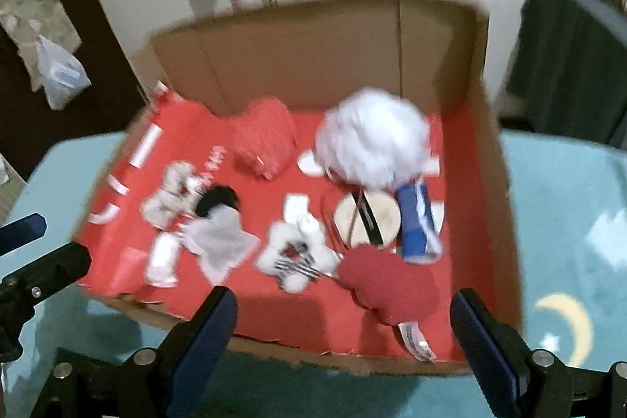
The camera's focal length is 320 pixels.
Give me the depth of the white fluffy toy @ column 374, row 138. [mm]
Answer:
239 millimetres.
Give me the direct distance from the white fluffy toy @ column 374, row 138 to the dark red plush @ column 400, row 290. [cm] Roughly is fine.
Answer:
Roughly 11 centimetres.
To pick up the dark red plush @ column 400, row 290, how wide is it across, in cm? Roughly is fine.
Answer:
4 centimetres
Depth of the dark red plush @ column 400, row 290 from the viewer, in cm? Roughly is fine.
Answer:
About 19 centimetres.
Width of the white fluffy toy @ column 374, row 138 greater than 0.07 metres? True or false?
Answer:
True.
